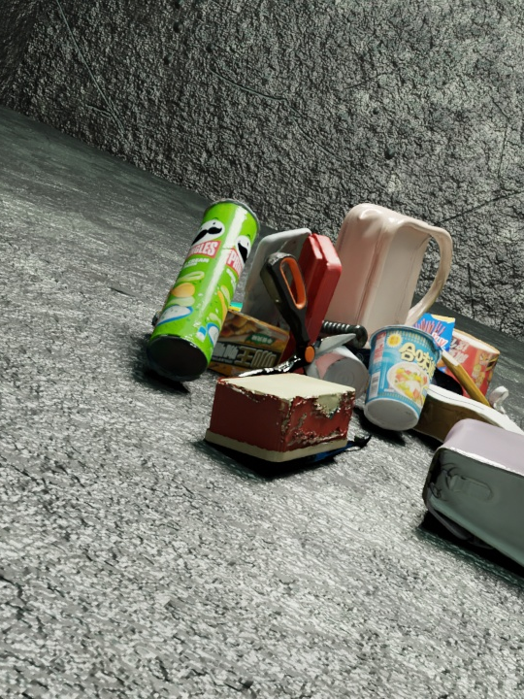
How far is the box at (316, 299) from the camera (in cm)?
110.6
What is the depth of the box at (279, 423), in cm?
87.8
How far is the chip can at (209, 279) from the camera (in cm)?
101.5
